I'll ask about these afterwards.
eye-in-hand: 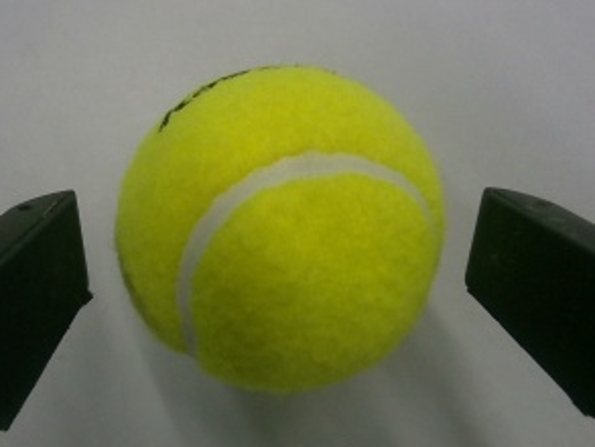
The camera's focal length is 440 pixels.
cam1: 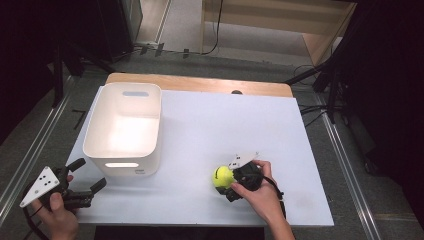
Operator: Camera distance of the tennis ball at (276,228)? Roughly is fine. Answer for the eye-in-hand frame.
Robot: approx. 7 centimeters
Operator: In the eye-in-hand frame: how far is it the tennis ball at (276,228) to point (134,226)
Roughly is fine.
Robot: approx. 3 centimeters
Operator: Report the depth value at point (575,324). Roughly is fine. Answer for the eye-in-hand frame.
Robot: approx. 7 centimeters
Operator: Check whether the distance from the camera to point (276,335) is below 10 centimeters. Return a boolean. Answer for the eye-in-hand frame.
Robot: true
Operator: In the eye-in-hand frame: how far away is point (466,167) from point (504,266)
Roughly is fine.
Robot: approx. 6 centimeters
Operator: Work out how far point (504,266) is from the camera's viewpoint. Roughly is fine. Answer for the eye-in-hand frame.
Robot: approx. 9 centimeters
